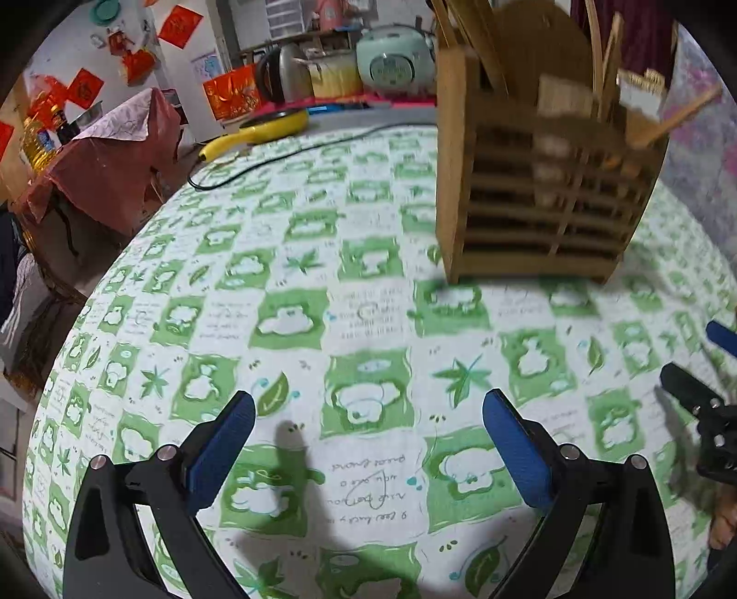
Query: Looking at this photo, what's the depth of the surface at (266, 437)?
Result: around 12.1 cm
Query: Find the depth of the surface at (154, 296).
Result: around 18.9 cm
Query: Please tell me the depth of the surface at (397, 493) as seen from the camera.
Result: around 10.3 cm
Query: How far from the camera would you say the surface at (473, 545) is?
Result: around 8.4 cm
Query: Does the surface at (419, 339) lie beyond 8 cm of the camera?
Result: yes
